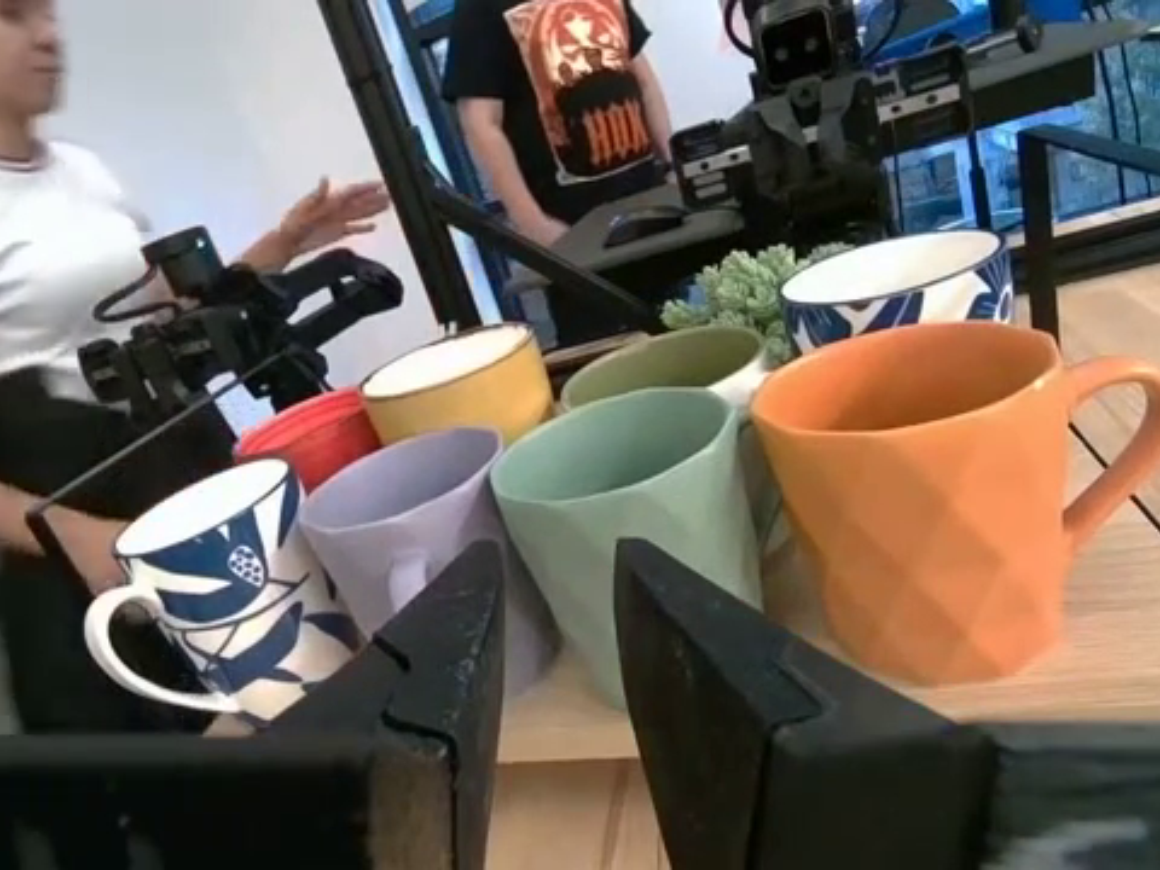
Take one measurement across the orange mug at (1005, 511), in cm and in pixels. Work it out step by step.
Actual size ≈ 11.3 cm
Opposite edges: (937, 323), (1055, 647)
Size in pixels = sqrt((1055 - 937)^2 + (647 - 323)^2) = 345 px
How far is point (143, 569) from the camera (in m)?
0.317
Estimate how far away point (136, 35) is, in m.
2.640
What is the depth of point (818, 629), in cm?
29.3
